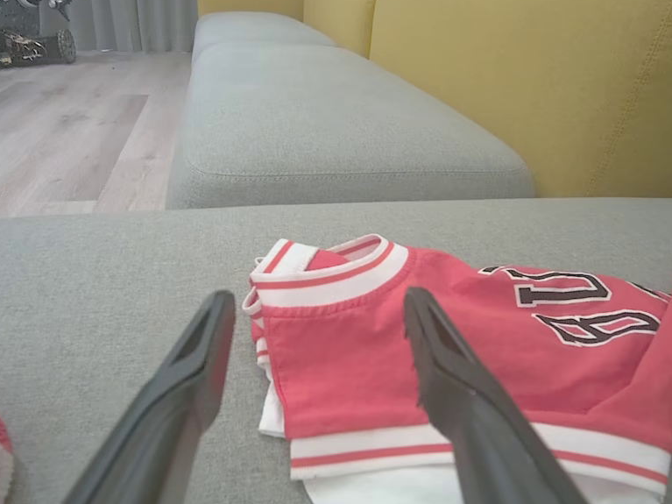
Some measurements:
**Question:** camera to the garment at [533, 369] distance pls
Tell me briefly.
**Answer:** Somewhere near 7.9 in.

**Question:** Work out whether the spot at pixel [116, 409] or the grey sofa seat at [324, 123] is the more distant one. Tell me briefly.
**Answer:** The grey sofa seat at [324, 123].

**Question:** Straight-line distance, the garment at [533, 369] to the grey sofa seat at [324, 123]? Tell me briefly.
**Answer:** Estimated: 21.4 in.

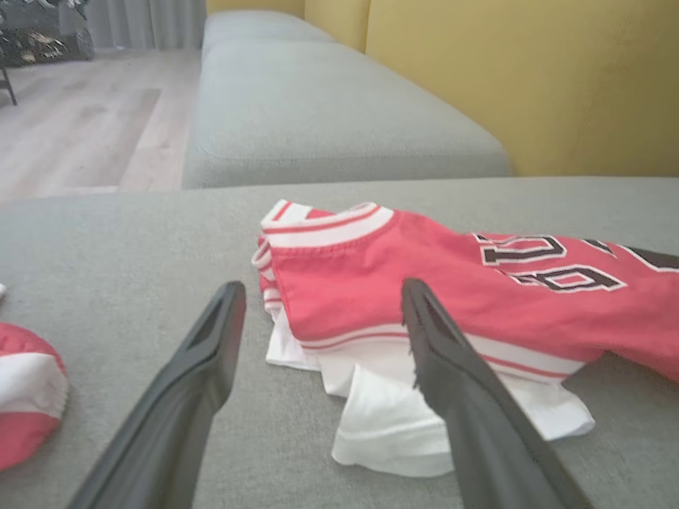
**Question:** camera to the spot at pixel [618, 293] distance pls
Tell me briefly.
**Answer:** Somewhere near 9.0 in.

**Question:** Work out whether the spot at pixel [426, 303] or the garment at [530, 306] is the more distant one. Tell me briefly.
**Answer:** The garment at [530, 306].

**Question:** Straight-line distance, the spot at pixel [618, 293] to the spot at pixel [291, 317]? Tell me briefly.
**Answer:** Estimated: 7.3 in.

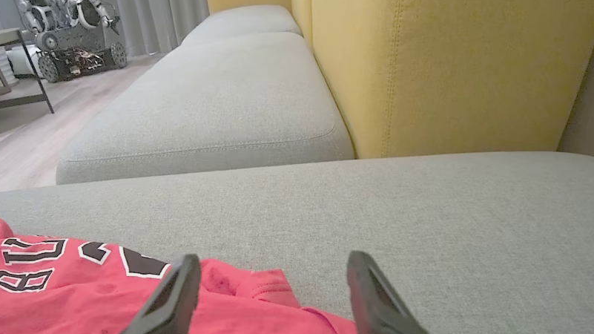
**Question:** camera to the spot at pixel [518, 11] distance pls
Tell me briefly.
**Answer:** Somewhere near 20.6 in.

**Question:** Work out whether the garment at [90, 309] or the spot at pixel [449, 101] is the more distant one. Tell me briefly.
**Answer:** The spot at pixel [449, 101].

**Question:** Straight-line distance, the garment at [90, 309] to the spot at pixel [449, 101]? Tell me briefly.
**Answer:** Estimated: 21.1 in.

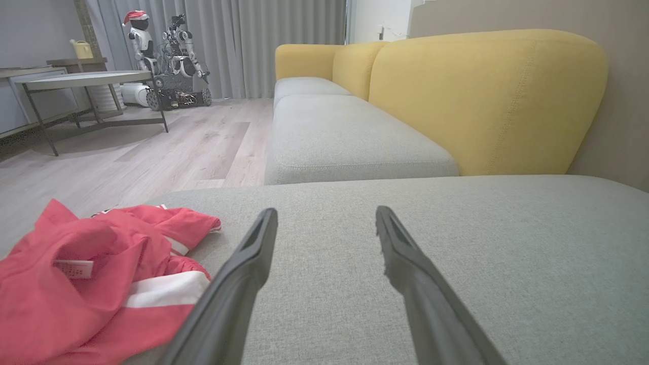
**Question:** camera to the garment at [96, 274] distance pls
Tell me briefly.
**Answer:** Somewhere near 7.1 in.

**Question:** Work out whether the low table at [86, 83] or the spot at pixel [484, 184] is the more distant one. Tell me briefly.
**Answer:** The low table at [86, 83].

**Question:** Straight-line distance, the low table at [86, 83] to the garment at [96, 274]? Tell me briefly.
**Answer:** Estimated: 74.4 in.

